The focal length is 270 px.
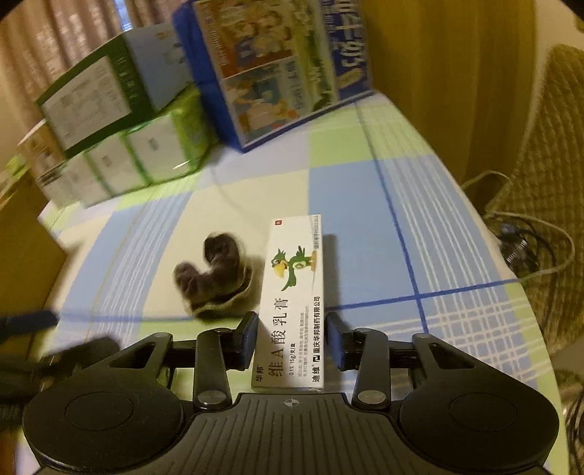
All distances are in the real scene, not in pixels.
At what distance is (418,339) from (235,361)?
0.218 ft

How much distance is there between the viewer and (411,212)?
22.3 centimetres

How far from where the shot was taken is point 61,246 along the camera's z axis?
296 millimetres

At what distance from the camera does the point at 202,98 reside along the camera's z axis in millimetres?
339

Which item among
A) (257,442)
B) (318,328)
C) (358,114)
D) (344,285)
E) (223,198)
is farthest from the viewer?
(358,114)

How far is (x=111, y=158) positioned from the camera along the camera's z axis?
0.320 metres

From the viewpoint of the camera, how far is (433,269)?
183 mm

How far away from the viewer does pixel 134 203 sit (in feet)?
1.120

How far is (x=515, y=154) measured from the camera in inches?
21.24

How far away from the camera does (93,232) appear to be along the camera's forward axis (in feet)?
1.067

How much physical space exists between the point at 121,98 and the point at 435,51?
0.563m

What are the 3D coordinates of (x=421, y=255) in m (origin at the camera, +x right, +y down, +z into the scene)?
(0.102, 0.001, 0.194)

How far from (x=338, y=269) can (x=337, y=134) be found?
22.1 cm

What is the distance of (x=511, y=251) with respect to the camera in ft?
1.588

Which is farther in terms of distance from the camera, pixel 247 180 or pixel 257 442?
pixel 247 180

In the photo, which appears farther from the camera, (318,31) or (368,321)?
(318,31)

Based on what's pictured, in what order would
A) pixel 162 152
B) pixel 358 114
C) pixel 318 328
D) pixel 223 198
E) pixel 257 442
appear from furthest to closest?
1. pixel 358 114
2. pixel 162 152
3. pixel 223 198
4. pixel 318 328
5. pixel 257 442

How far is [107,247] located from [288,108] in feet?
1.012

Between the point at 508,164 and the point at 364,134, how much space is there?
0.592m

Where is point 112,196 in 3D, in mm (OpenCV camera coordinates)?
(-287, -93, 372)

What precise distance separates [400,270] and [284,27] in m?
0.333

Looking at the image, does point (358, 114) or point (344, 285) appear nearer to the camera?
point (344, 285)

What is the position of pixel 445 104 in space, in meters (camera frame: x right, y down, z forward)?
(0.345, -0.328, 0.467)
